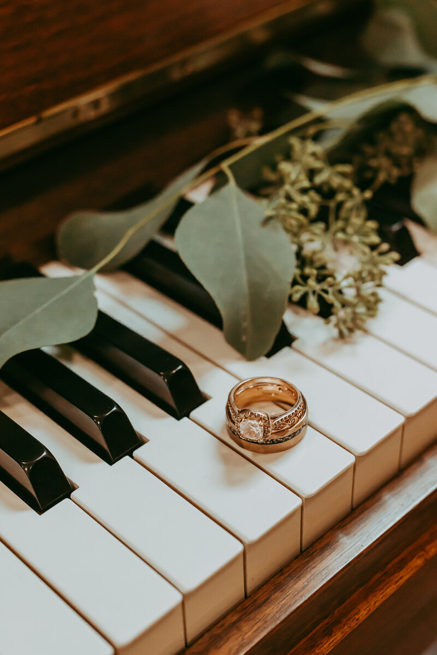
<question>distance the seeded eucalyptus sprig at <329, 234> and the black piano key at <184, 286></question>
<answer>4.7 cm.</answer>
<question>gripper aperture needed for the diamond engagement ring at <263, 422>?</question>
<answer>2.1 cm.</answer>
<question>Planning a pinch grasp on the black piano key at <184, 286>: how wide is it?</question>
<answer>0.9 cm.</answer>
